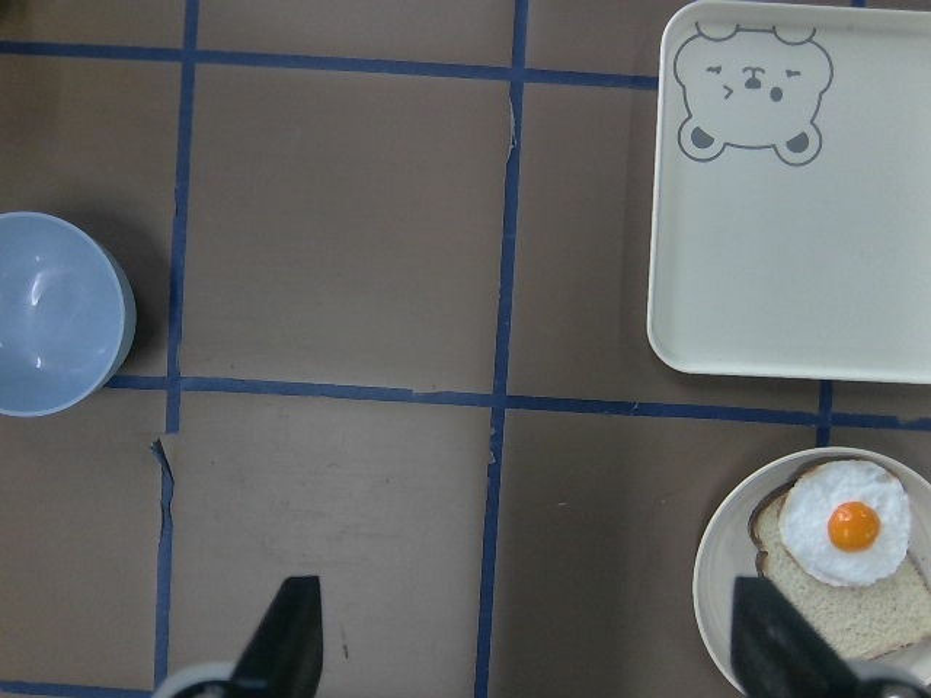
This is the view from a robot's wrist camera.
Question: Does the tray at (790, 247) lie on the left-hand or right-hand side of the gripper?
Answer: right

Question: What's the left-right and up-down distance between where the gripper is pointing and the bread at (870, 621)?
Answer: right 27.4 cm, down 16.9 cm

Question: Sideways distance, fingertips to the plate at (725, 556)?
Answer: right 17.5 cm

Question: My camera shows the tray at (790, 247); should I move up or down in this frame to point straight at it?
Answer: up

